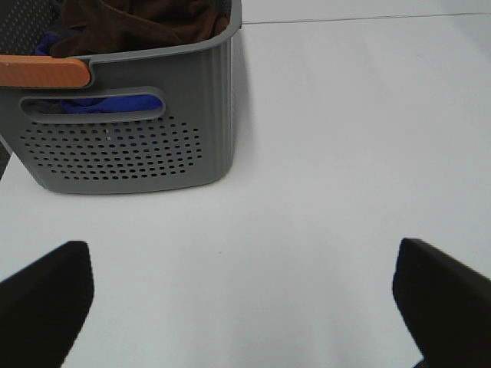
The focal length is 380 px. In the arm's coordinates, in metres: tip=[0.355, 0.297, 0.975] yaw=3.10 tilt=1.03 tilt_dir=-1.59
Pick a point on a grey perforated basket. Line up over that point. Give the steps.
Grey perforated basket: at (130, 149)
Going straight down, the gripper lands: below the image
Gap right in the image ~ -0.114 m
Gap up in the image ~ 0.193 m
Image right, in the arm's axes = (cos(yaw), sin(yaw)) = (cos(3.10), sin(3.10)) = (-0.999, 0.042)
Image up, in the arm's axes = (-sin(yaw), cos(yaw)) = (-0.042, -0.999)
Move = gap right * image right + gap up * image up = -0.114 * (-0.999, 0.042) + 0.193 * (-0.042, -0.999) = (0.106, -0.198) m
New position = tip + move = (0.355, 0.297) + (0.106, -0.198) = (0.461, 0.099) m
Distance to move = sqrt(0.106**2 + (-0.198)**2) = 0.225 m
Lined up before moving (within 0.02 m)? 0.225 >= 0.02, so no
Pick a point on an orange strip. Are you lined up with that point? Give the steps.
Orange strip: at (42, 70)
Going straight down, the gripper lands: below the image
Gap right in the image ~ -0.151 m
Gap up in the image ~ 0.182 m
Image right, in the arm's axes = (cos(yaw), sin(yaw)) = (cos(3.10), sin(3.10)) = (-0.999, 0.042)
Image up, in the arm's axes = (-sin(yaw), cos(yaw)) = (-0.042, -0.999)
Move = gap right * image right + gap up * image up = -0.151 * (-0.999, 0.042) + 0.182 * (-0.042, -0.999) = (0.143, -0.188) m
New position = tip + move = (0.355, 0.297) + (0.143, -0.188) = (0.498, 0.109) m
Distance to move = sqrt(0.143**2 + (-0.188)**2) = 0.236 m
Lined up (within 0.02 m)? 0.236 >= 0.02, so no
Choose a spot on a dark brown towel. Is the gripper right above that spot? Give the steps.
Dark brown towel: at (141, 23)
Going straight down, the gripper lands: below the image
Gap right in the image ~ -0.117 m
Gap up in the image ~ 0.342 m
Image right, in the arm's axes = (cos(yaw), sin(yaw)) = (cos(3.10), sin(3.10)) = (-0.999, 0.042)
Image up, in the arm's axes = (-sin(yaw), cos(yaw)) = (-0.042, -0.999)
Move = gap right * image right + gap up * image up = -0.117 * (-0.999, 0.042) + 0.342 * (-0.042, -0.999) = (0.103, -0.347) m
New position = tip + move = (0.355, 0.297) + (0.103, -0.347) = (0.458, -0.050) m
Distance to move = sqrt(0.103**2 + (-0.347)**2) = 0.362 m
Lined up (within 0.02 m)? 0.362 >= 0.02, so no
